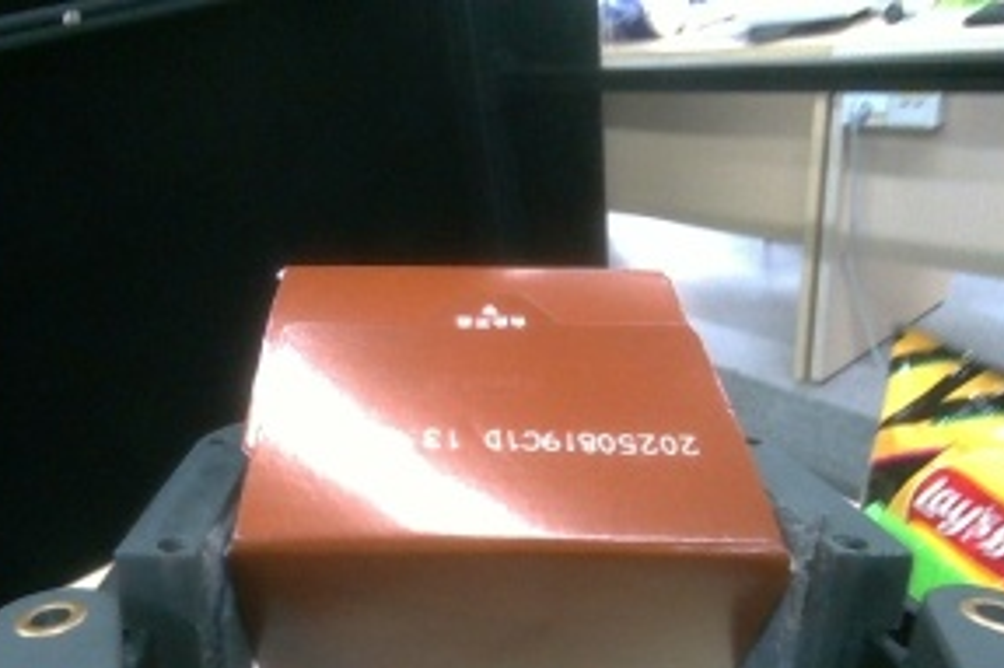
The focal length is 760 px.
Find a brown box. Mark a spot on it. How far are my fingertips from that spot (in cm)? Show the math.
Where the fingertips would meet: pixel (468, 465), depth ~ 11.2 cm
Brown box: pixel (508, 561), depth ~ 7.4 cm
Forward = object depth - fingertip depth = 7.4 - 11.2 = -3.8 cm
Right of the fingertips ~ 0.1 cm
Down from the fingertips ~ 0.7 cm
Total distance = sqrt(forward**2 + right**2 + down**2) = sqrt((-3.8)**2 + 0.1**2 + 0.7**2) = 3.9 cm
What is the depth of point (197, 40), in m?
1.182
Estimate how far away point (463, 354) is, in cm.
9.3
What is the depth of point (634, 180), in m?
1.883
